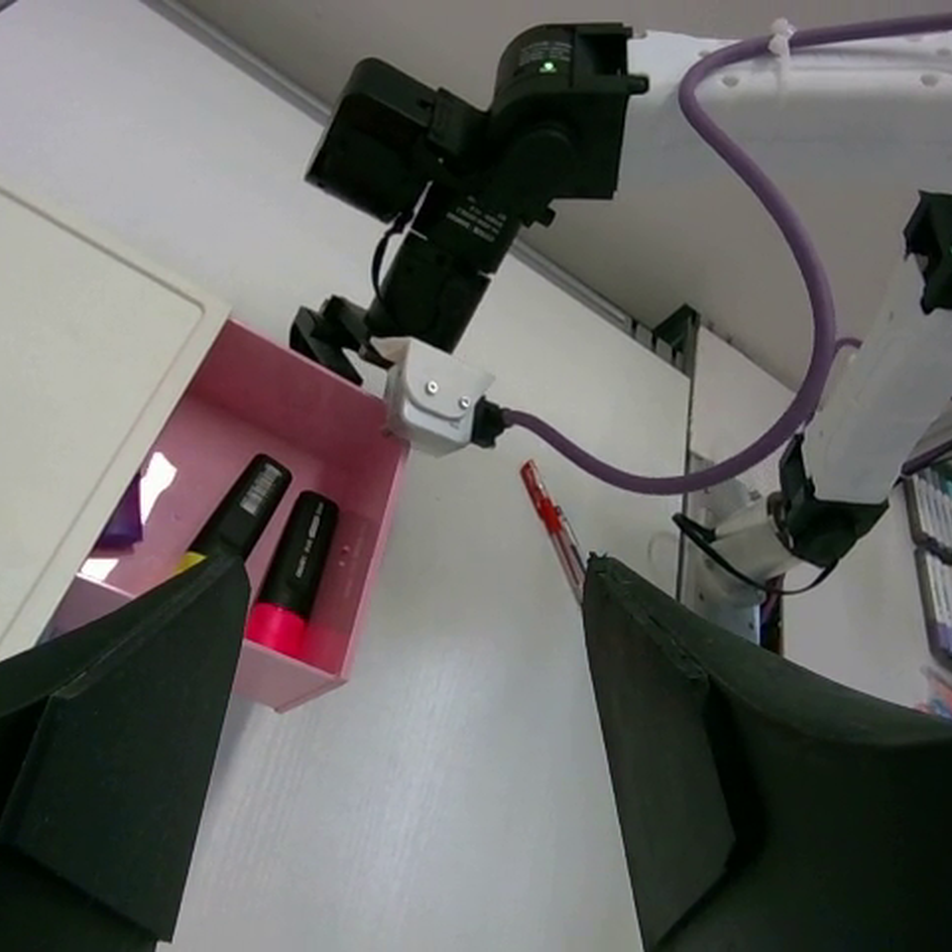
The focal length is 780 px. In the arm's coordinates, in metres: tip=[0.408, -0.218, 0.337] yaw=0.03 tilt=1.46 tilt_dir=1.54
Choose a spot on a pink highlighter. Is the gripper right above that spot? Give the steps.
Pink highlighter: at (286, 595)
Where the gripper would land: (147, 827)
Error right in the picture: about 0.035 m
Error up in the picture: about 0.096 m
Picture right, in the arm's axes = (cos(yaw), sin(yaw)) = (cos(0.03), sin(0.03)) = (1.000, 0.030)
Picture up, in the arm's axes = (-sin(yaw), cos(yaw)) = (-0.030, 1.000)
Move = error right * picture right + error up * picture up = 0.035 * (1.000, 0.030) + 0.096 * (-0.030, 1.000) = (0.032, 0.097) m
New position = tip + move = (0.408, -0.218) + (0.032, 0.097) = (0.440, -0.121) m
Distance to move = sqrt(0.032^2 + 0.097^2) = 0.102 m
Lined up (within 0.02 m)? 0.102 >= 0.02, so no
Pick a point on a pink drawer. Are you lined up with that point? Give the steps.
Pink drawer: at (256, 397)
Where the gripper would land: (147, 827)
Error right in the picture: about 0.002 m
Error up in the picture: about 0.196 m
Picture right, in the arm's axes = (cos(yaw), sin(yaw)) = (cos(0.03), sin(0.03)) = (1.000, 0.030)
Picture up, in the arm's axes = (-sin(yaw), cos(yaw)) = (-0.030, 1.000)
Move = error right * picture right + error up * picture up = 0.002 * (1.000, 0.030) + 0.196 * (-0.030, 1.000) = (-0.004, 0.196) m
New position = tip + move = (0.408, -0.218) + (-0.004, 0.196) = (0.404, -0.022) m
Distance to move = sqrt((-0.004)^2 + 0.196^2) = 0.196 m
Lined up (within 0.02 m)? 0.196 >= 0.02, so no
